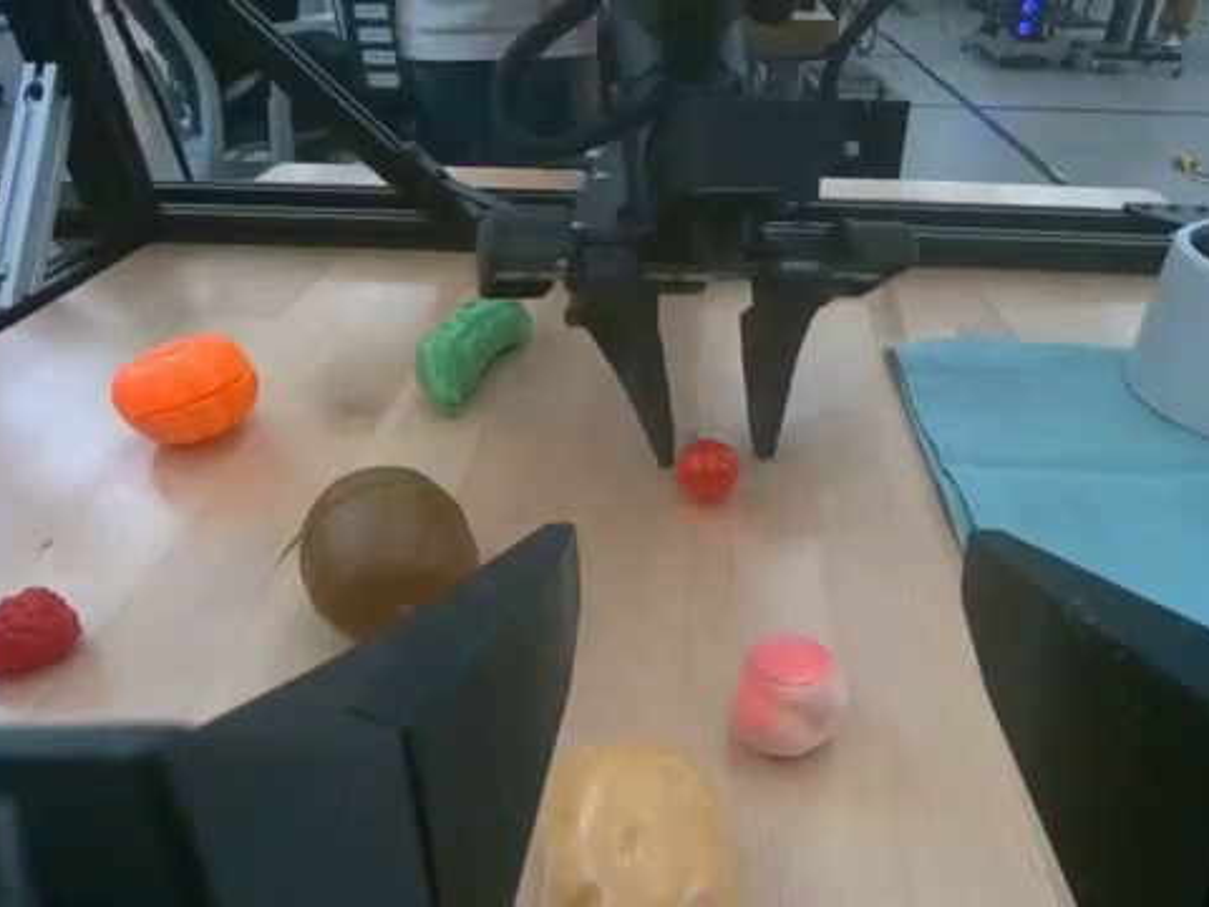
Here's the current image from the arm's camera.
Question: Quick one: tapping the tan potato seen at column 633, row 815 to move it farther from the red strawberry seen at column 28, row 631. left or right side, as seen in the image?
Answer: left

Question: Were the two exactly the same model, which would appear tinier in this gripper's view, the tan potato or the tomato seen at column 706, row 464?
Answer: the tomato

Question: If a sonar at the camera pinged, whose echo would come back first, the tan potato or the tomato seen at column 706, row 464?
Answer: the tan potato

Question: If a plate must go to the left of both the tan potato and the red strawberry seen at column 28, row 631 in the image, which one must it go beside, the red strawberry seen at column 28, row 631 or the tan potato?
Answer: the red strawberry

